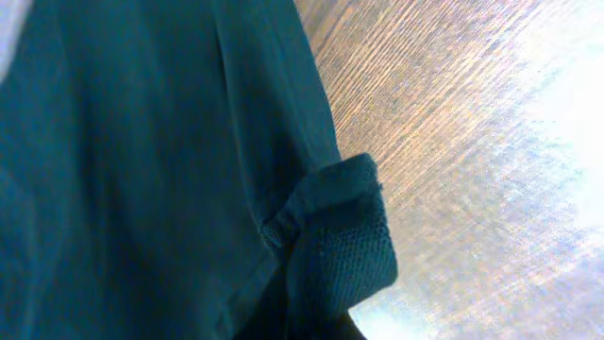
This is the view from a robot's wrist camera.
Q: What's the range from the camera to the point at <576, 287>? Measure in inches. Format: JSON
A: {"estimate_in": 6}
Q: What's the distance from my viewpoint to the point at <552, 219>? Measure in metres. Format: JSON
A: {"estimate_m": 0.16}
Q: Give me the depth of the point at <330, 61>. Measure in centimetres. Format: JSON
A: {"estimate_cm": 19}
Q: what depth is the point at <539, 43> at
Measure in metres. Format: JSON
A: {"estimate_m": 0.14}
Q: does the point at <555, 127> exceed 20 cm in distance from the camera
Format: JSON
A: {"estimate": false}
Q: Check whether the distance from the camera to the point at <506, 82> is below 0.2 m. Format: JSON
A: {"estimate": true}
